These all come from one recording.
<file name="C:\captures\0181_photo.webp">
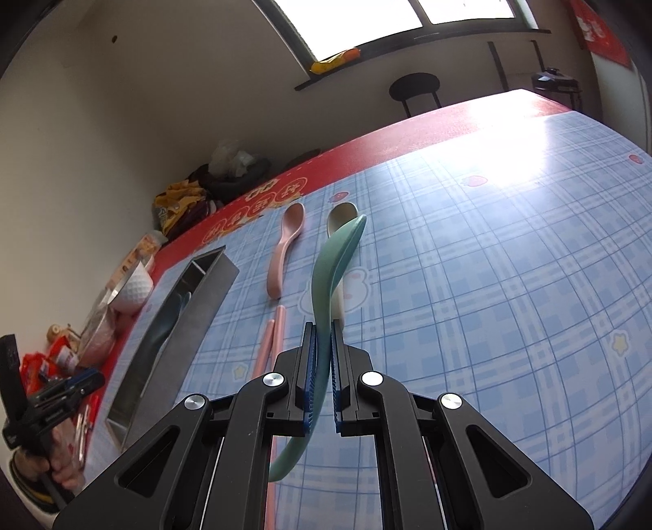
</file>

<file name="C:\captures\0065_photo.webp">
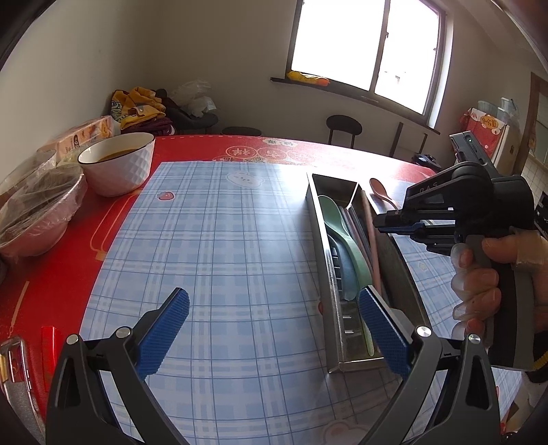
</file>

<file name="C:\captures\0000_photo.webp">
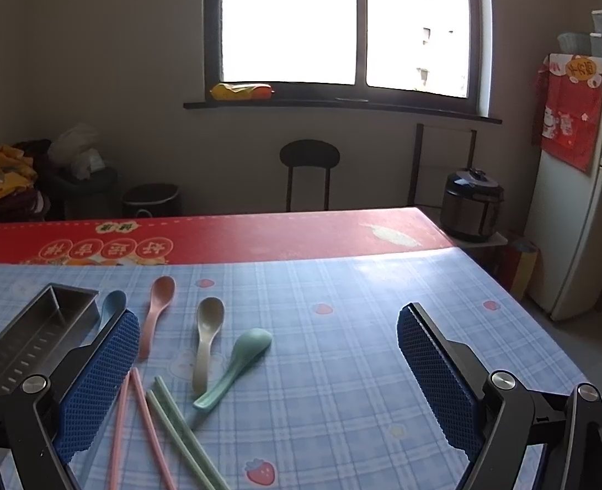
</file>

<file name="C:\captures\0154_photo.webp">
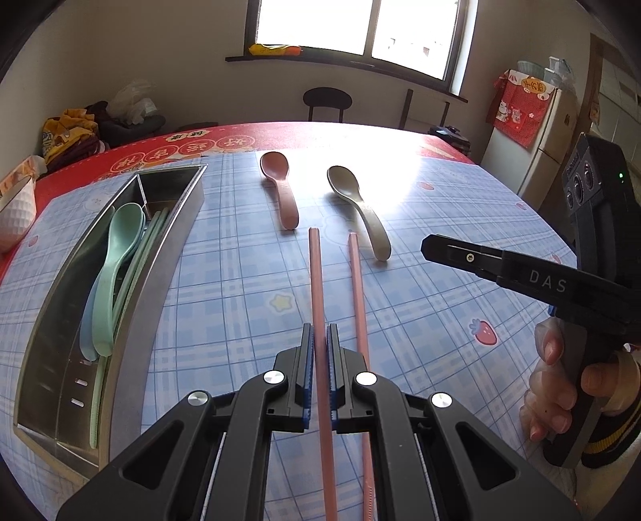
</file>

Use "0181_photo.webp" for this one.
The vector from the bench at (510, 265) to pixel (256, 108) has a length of 1302mm.
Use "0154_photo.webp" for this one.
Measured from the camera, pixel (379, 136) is 515mm away.
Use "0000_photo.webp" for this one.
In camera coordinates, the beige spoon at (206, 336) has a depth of 388mm.
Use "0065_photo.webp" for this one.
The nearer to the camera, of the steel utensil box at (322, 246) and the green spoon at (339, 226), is the steel utensil box.
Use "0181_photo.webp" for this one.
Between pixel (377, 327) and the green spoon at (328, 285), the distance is 70mm.
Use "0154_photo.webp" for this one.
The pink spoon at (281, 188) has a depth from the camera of 240mm.
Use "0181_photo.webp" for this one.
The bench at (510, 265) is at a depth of 140mm.
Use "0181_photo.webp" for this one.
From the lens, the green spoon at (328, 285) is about 116mm away.
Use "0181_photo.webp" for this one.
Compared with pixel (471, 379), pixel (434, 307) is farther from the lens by 45mm.
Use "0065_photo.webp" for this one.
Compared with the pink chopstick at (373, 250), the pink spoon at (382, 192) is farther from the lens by 155mm.
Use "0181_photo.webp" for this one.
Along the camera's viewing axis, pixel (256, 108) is 1046mm out.
